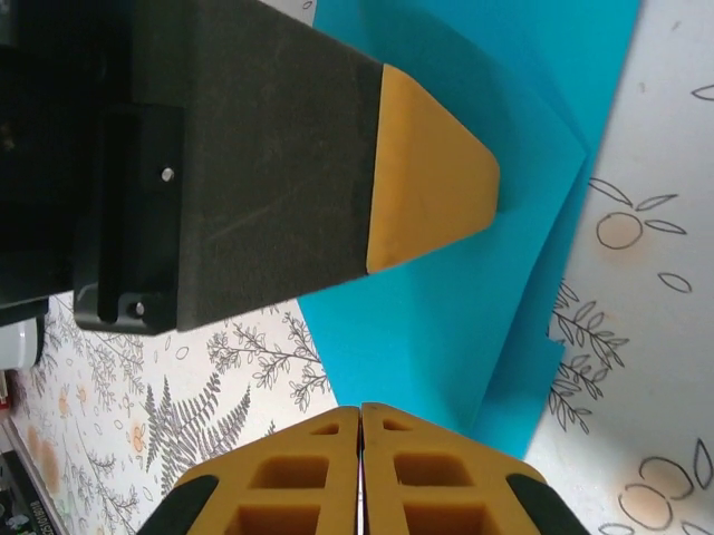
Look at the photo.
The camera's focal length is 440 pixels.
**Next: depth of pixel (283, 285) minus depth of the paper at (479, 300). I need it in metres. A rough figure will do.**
-0.04

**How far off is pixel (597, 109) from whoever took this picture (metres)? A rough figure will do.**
0.09

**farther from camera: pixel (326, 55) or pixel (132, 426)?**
pixel (132, 426)

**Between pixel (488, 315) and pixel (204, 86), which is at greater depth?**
pixel (488, 315)

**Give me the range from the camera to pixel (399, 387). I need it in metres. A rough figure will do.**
0.13

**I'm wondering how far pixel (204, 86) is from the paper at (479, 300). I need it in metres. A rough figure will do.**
0.08

